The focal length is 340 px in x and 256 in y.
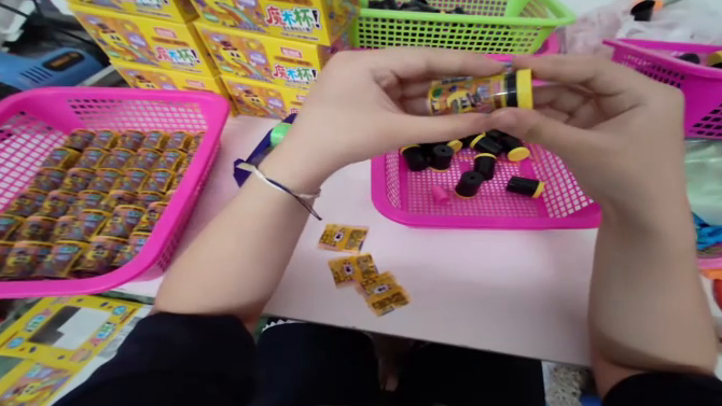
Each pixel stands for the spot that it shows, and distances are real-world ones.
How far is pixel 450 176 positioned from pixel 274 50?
30.7 cm

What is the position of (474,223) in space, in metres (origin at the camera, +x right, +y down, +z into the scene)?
(0.115, 0.028, 0.332)

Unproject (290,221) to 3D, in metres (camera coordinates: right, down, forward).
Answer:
(-0.049, 0.018, 0.257)

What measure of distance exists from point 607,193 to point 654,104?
0.215 feet

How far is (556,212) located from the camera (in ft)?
1.377

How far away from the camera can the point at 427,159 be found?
1.567 ft

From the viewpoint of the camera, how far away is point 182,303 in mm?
279

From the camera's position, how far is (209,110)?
0.474 metres

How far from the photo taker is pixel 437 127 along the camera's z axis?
7.34 inches

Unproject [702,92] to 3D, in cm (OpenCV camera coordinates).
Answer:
(32.3, -13.8, 28.9)

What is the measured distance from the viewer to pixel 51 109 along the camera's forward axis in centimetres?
50.3

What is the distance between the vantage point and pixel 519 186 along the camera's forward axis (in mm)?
448

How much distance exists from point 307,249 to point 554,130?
0.317 m

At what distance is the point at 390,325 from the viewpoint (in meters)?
0.353

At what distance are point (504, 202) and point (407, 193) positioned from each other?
13.2 cm

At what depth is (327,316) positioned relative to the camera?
14.31 inches

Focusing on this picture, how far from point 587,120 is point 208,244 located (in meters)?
0.279
